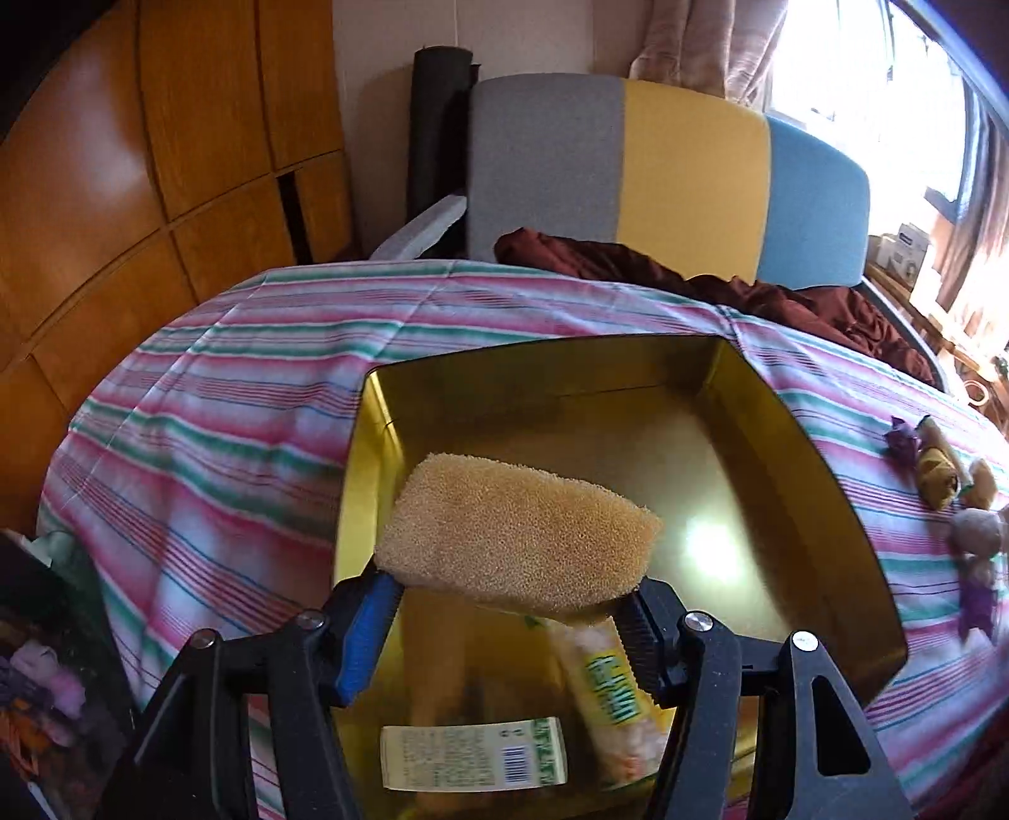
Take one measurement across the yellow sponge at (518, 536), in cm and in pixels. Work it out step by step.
True size ≈ 3.9 cm
Edges: (501, 608), (534, 469)
Apparent size = √((534 - 501)² + (608 - 469)²) = 143 px
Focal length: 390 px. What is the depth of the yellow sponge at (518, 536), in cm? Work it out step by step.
Depth = focal length × true size / apparent size = 390 × 3.9 / 143 = 10.6 cm
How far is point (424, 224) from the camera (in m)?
0.678
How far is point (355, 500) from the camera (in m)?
0.193
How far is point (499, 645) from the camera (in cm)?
17.7
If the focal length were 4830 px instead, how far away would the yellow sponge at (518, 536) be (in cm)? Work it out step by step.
Depth = focal length × true size / apparent size = 4830 × 3.9 / 143 = 131.7 cm
